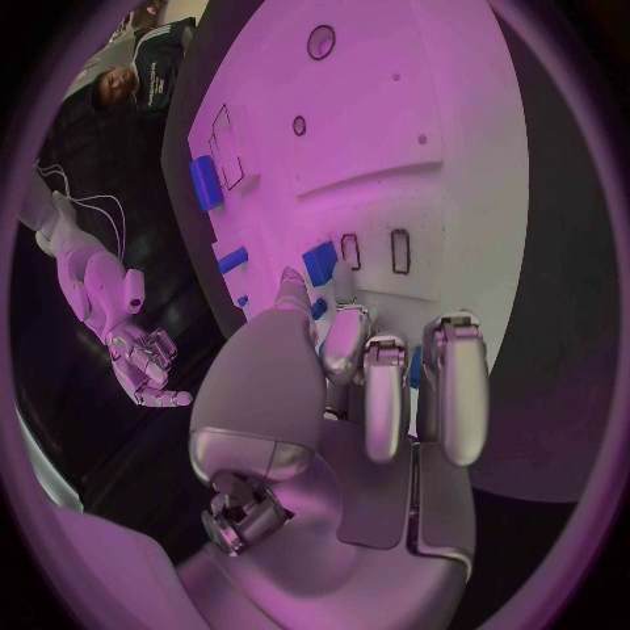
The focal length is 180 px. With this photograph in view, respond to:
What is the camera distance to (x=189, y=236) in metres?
0.403

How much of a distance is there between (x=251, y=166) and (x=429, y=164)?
15.4 cm

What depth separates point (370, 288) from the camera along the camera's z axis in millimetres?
134

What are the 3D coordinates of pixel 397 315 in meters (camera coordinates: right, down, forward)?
(0.064, 0.000, 0.137)

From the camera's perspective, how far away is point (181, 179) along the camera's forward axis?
28.4 centimetres

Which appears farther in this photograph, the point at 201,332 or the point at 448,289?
the point at 201,332

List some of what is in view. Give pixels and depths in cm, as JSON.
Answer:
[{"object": "small blue block", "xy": [319, 260], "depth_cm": 12.5}]

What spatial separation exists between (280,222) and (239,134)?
8.6cm

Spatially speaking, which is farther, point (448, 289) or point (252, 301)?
point (252, 301)

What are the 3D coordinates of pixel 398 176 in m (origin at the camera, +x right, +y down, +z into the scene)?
(0.048, -0.068, 0.090)

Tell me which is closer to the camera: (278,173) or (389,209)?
(389,209)

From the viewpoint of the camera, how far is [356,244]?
0.405 feet

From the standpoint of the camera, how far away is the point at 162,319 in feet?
2.921

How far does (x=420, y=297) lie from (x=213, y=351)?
4.580 ft

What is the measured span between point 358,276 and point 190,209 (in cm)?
41.0

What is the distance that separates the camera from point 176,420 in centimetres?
66.4

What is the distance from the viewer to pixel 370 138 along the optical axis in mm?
83

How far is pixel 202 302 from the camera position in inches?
43.22
